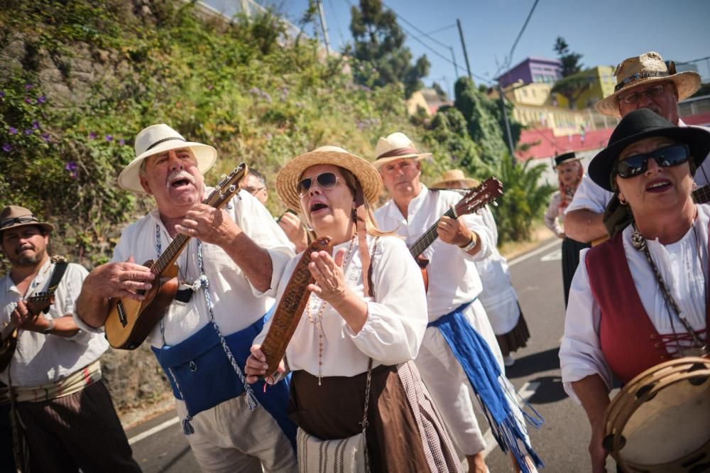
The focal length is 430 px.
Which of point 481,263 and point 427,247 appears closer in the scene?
point 427,247

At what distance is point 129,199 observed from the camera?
626 centimetres

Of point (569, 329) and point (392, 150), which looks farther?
point (392, 150)

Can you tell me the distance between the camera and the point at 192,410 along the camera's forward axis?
7.52 feet

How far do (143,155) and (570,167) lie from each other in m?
4.88

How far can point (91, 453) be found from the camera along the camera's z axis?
3.09 metres

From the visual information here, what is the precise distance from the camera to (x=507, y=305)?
4676 mm

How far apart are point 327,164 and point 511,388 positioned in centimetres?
204

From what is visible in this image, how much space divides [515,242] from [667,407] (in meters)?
14.5

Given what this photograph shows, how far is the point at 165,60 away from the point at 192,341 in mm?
9192

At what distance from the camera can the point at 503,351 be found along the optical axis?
469 cm

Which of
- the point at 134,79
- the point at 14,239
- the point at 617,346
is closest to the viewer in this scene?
the point at 617,346

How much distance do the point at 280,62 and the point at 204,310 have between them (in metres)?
13.3

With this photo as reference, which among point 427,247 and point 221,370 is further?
point 427,247

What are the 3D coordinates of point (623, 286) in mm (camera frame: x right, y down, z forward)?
(1027, 191, 1646)

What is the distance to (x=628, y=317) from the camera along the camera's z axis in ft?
5.30

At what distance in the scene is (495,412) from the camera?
272 cm

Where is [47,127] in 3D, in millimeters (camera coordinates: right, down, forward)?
(-4472, -1587, 6277)

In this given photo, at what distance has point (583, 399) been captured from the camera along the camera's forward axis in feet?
5.56

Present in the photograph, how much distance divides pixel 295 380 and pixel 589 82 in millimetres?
50912

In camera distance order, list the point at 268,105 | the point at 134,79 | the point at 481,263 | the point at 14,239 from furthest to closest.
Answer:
1. the point at 268,105
2. the point at 134,79
3. the point at 481,263
4. the point at 14,239

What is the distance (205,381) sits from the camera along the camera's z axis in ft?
7.37

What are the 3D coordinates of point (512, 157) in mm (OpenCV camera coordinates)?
(8563, -4311, 23469)
